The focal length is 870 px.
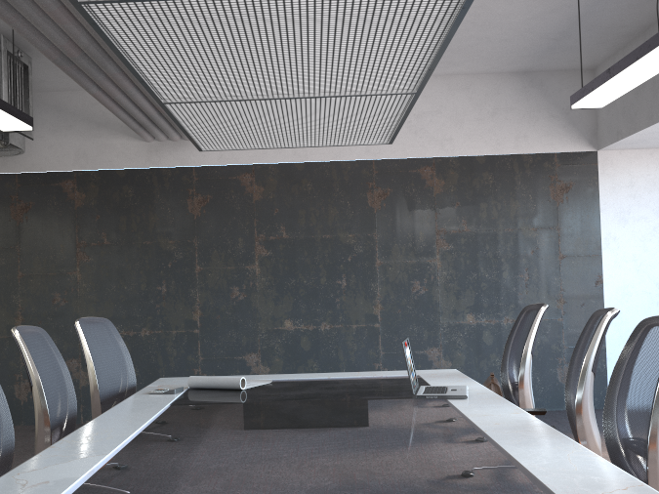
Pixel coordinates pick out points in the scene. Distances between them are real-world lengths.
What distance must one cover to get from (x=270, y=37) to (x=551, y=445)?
6.13 feet

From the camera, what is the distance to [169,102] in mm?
4490

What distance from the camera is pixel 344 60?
12.7ft

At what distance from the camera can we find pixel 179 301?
8579 millimetres

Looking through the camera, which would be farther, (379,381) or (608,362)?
(608,362)

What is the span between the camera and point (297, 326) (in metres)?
8.59

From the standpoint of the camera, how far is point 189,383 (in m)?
4.91

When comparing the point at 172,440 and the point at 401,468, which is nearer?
the point at 401,468

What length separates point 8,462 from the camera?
345cm

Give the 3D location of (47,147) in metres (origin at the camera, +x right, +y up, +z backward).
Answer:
(-2.85, 1.00, -8.62)

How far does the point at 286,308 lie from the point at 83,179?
2.43 metres

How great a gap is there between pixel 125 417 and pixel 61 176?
5272 millimetres

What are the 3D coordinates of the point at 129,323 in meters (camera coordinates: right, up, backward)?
(-2.00, -0.77, -8.56)

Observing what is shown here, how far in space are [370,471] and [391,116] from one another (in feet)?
9.80

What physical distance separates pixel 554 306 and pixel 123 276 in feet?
14.0

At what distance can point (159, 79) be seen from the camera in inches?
160

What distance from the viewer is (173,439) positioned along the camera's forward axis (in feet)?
10.8

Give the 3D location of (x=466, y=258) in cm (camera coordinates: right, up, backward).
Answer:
(135, -11, -865)

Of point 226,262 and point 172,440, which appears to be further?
point 226,262

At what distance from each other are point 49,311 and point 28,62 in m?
2.61

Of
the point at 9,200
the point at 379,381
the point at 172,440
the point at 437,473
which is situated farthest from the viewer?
the point at 9,200

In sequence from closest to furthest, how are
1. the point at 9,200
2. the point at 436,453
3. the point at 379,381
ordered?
the point at 436,453 < the point at 379,381 < the point at 9,200

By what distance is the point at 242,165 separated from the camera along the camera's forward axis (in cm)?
865
